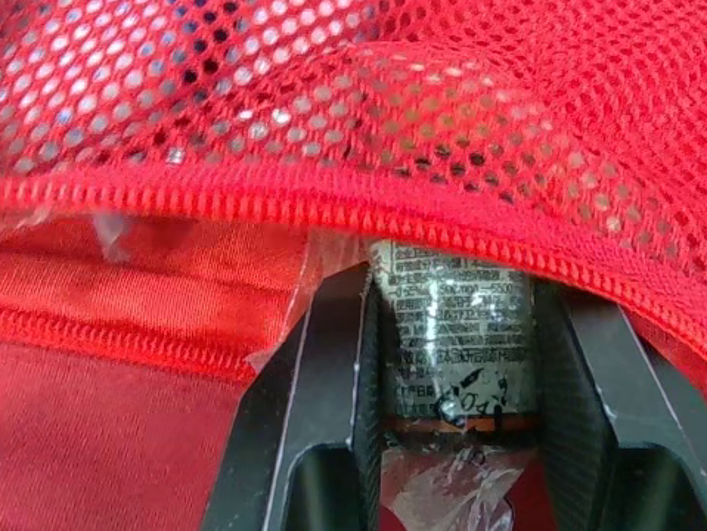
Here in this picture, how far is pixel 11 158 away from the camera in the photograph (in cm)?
9.8

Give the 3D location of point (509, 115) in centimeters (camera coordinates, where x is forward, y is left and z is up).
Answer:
(9.3, -2.6, 2.5)

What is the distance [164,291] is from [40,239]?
0.024m

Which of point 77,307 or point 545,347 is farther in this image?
point 77,307

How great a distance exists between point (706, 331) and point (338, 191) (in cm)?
5.8

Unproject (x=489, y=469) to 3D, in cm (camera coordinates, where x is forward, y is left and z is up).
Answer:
(8.0, -1.9, -2.8)

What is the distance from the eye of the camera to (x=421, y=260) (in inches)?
3.17

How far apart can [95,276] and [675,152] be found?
0.108 m

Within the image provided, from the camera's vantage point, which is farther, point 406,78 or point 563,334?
point 406,78

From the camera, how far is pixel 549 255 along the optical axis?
7.2 cm

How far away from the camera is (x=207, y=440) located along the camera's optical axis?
97 mm

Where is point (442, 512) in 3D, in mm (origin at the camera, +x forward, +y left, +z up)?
(82, -13, -35)

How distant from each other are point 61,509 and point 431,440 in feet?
0.199

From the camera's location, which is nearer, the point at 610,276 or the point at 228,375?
the point at 610,276

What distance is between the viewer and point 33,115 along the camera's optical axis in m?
0.099

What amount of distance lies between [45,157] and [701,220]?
0.368 feet

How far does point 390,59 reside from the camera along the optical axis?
0.099 metres

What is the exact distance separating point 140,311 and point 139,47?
0.047 metres

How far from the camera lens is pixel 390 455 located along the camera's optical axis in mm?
81

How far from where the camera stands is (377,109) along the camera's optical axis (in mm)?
94

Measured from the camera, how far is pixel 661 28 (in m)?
0.117
